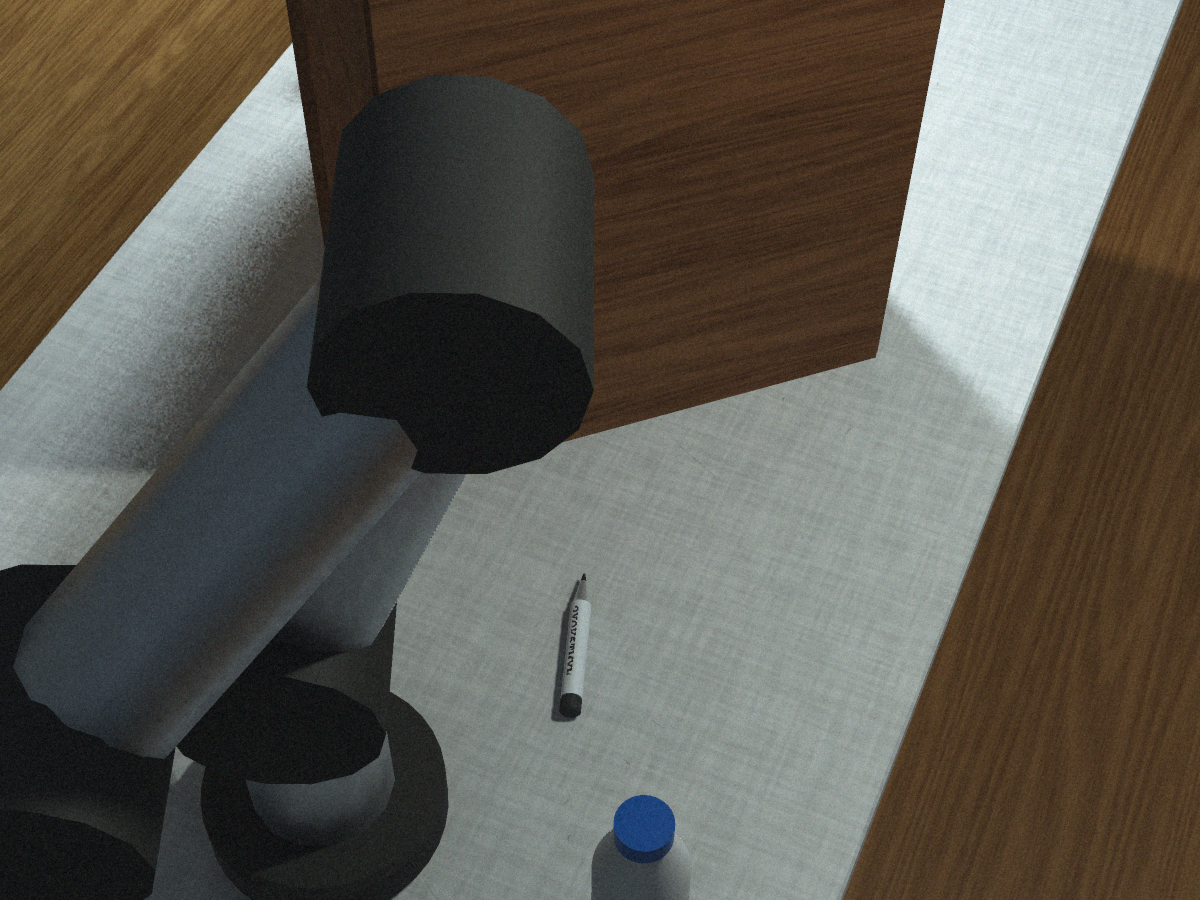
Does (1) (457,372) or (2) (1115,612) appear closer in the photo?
(1) (457,372)

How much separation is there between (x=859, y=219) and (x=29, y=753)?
2.119ft

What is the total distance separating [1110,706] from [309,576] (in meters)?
1.262

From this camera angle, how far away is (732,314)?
1190mm

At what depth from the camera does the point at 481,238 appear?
0.652 m

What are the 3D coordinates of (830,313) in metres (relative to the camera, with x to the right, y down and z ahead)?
(0.154, -0.091, 1.225)

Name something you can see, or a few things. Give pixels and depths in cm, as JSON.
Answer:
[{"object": "marker", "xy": [576, 653], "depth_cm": 111.4}]

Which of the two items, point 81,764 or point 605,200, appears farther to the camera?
point 605,200

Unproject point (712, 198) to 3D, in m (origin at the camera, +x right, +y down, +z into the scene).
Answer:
(0.068, -0.151, 1.098)

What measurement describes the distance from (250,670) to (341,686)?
4.2cm

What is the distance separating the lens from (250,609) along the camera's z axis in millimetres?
720

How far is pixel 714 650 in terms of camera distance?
3.712 feet

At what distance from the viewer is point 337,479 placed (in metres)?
0.697

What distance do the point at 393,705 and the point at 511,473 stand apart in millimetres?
210

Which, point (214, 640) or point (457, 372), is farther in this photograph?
point (214, 640)

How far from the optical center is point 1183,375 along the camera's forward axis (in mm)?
2072

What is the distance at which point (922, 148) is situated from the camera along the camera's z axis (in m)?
1.414

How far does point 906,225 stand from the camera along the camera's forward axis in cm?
136.2
